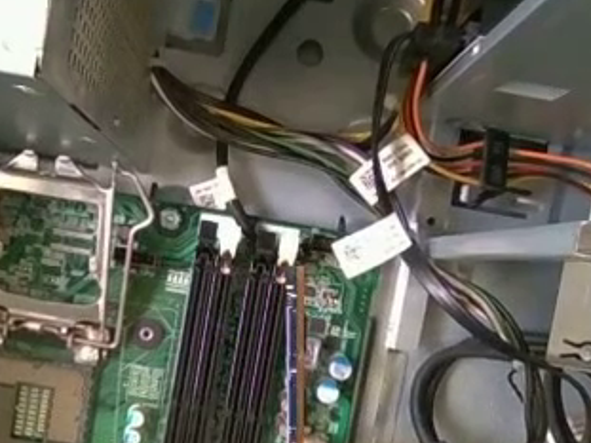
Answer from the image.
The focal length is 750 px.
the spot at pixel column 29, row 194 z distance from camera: 27.4 cm
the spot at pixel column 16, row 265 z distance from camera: 27.2 cm
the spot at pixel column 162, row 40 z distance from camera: 28.1 cm
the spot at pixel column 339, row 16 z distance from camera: 29.6 cm
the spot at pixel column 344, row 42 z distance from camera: 29.6 cm
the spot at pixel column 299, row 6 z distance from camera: 29.4 cm
